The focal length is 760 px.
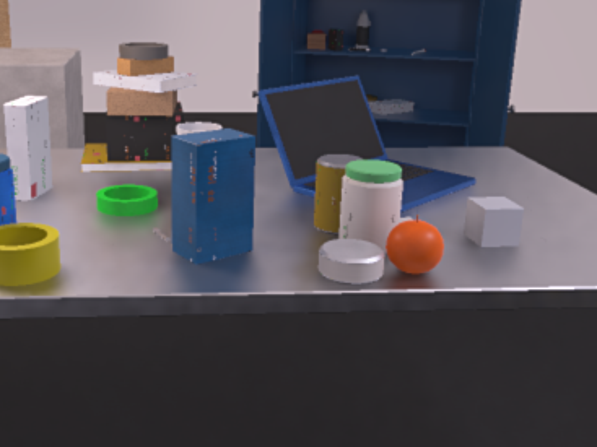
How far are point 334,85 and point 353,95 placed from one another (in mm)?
57

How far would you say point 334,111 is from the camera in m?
1.509

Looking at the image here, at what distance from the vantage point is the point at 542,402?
201.2 centimetres

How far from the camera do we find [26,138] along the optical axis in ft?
4.027

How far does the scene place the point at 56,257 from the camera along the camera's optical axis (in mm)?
969

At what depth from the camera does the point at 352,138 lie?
1.527 m

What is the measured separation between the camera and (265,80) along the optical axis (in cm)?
268.8

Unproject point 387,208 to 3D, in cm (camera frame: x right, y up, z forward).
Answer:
(12.3, 2.1, 107.3)

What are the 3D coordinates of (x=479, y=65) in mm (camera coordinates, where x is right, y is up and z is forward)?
(645, 568, 2804)

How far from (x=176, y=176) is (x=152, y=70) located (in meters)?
0.526

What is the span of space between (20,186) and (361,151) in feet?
2.179

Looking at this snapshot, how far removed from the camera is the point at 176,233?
41.58 inches

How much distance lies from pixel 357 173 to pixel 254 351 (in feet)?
3.951

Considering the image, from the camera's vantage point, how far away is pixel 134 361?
207.6 cm

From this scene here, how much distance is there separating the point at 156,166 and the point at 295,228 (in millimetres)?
415

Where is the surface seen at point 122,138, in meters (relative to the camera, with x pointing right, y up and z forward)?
(-0.341, 0.165, 1.461)

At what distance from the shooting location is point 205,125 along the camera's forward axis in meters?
1.426

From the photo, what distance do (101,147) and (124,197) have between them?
1.102 ft
